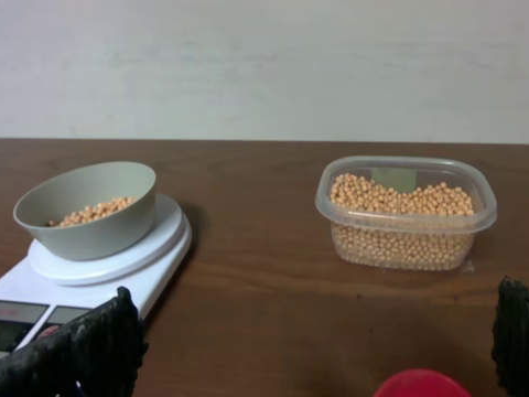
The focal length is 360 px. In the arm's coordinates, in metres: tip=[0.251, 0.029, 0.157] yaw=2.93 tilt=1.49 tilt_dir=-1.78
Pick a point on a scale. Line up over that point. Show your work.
Scale: at (52, 287)
Where the gripper would land: below the picture
Error right in the picture ≈ -0.237 m
Error up in the picture ≈ 0.170 m
Picture right, in the arm's axes = (cos(yaw), sin(yaw)) = (cos(2.93), sin(2.93)) = (-0.978, 0.210)
Picture up, in the arm's axes = (-sin(yaw), cos(yaw)) = (-0.210, -0.978)
Move = error right * picture right + error up * picture up = -0.237 * (-0.978, 0.210) + 0.170 * (-0.210, -0.978) = (0.196, -0.216) m
New position = tip + move = (0.251, 0.029) + (0.196, -0.216) = (0.447, -0.187) m
Length of the move = sqrt(0.196^2 + (-0.216)^2) = 0.292 m
Lined up already (within 0.02 m)? 0.292 >= 0.02, so no
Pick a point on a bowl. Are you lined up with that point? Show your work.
Bowl: at (94, 183)
Where the gripper would land: below the picture
Error right in the picture ≈ -0.234 m
Error up in the picture ≈ 0.269 m
Picture right, in the arm's axes = (cos(yaw), sin(yaw)) = (cos(2.93), sin(2.93)) = (-0.978, 0.210)
Picture up, in the arm's axes = (-sin(yaw), cos(yaw)) = (-0.210, -0.978)
Move = error right * picture right + error up * picture up = -0.234 * (-0.978, 0.210) + 0.269 * (-0.210, -0.978) = (0.172, -0.312) m
New position = tip + move = (0.251, 0.029) + (0.172, -0.312) = (0.423, -0.283) m
Length of the move = sqrt(0.172^2 + (-0.312)^2) = 0.356 m
Lined up (within 0.02 m)? 0.356 >= 0.02, so no
